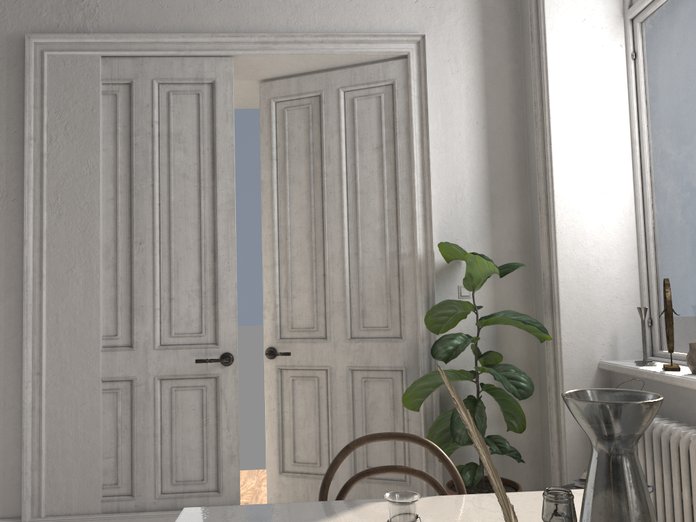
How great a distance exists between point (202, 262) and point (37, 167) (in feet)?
3.63

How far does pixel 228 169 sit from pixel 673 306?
258cm

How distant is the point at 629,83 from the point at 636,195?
639 millimetres

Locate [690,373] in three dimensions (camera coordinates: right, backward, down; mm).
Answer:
(1503, -2642, 470)

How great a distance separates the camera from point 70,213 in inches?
139

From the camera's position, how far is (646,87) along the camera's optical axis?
3.31 m

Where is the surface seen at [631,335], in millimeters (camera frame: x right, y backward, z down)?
(1552, -3304, 379)

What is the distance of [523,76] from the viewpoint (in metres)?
3.75

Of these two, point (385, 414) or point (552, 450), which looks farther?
point (385, 414)

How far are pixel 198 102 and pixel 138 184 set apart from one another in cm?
61

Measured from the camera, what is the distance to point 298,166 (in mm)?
3968

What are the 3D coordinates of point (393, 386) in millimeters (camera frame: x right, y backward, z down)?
(279, -3669, 732)

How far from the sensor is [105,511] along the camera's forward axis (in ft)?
11.3

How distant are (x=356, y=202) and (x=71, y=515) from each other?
2.47 meters

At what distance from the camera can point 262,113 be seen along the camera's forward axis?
406 cm

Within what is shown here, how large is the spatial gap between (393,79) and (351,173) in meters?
0.64

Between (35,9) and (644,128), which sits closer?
(644,128)

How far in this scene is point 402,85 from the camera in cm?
373

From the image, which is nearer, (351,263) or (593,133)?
(593,133)

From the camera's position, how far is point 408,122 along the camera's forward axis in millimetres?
3704

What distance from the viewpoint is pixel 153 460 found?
3.49m
